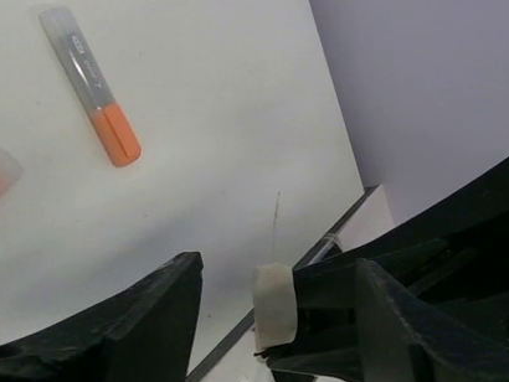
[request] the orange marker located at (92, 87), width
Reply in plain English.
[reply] That'd be about 22 mm.
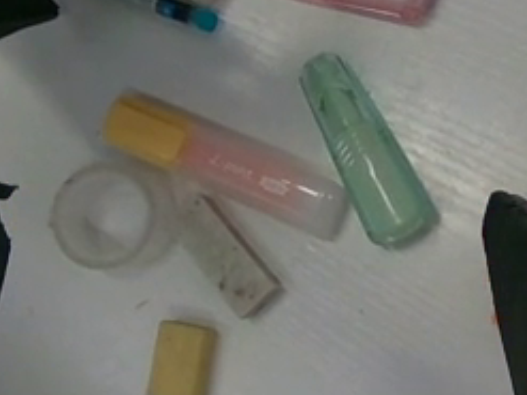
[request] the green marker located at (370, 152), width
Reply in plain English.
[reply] That'd be about 27 mm.
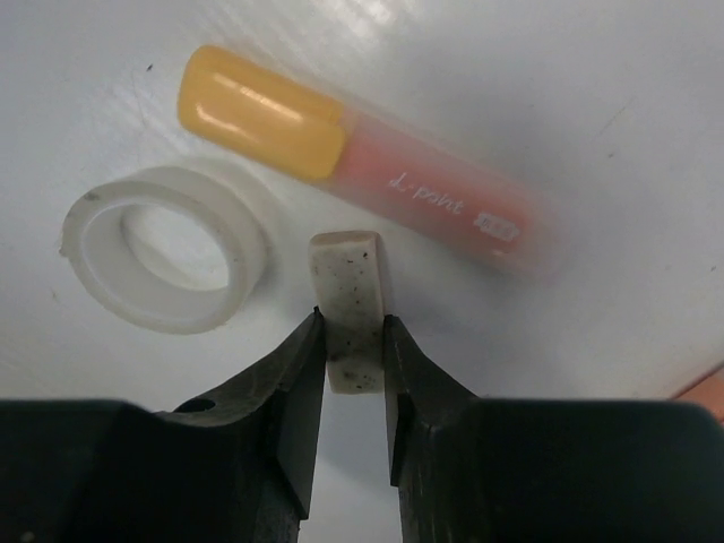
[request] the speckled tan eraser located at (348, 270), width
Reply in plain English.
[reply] That'd be about 19 mm.
